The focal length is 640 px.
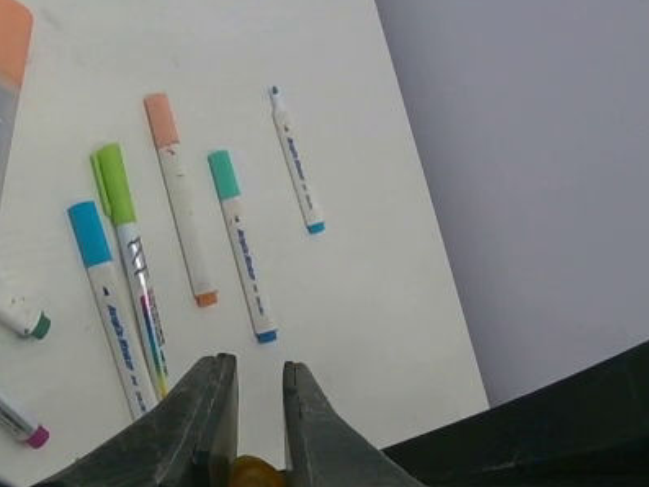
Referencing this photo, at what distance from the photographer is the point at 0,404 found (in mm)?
234

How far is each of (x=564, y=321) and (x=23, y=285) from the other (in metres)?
0.590

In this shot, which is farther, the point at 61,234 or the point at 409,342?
the point at 409,342

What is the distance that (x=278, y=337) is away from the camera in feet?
1.355

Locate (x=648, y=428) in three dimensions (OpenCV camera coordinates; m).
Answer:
(0.068, 0.039, 0.135)

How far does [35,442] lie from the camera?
24.5cm

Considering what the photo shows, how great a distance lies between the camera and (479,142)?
0.726 m

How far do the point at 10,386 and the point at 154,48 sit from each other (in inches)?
8.63

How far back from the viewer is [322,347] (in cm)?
45.5

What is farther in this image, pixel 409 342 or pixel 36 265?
pixel 409 342

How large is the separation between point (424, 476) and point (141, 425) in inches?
3.26

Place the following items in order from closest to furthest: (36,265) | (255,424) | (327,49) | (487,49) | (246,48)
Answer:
(36,265) → (255,424) → (246,48) → (327,49) → (487,49)

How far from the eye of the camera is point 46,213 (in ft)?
0.938

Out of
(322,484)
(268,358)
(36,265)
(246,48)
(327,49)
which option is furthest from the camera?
(327,49)

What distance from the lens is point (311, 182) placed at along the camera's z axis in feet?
1.626

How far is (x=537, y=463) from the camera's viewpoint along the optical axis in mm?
144

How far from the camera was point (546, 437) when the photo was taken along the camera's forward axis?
14.6cm

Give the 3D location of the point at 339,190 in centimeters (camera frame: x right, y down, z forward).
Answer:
(1.1, -4.2, 53.1)

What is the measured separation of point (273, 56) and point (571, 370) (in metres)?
0.469

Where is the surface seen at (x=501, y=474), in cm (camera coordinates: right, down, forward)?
(4.1, 5.4, 14.7)

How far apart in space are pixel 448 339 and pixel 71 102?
45.7cm

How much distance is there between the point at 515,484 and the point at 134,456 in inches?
3.84

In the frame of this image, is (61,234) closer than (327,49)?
Yes
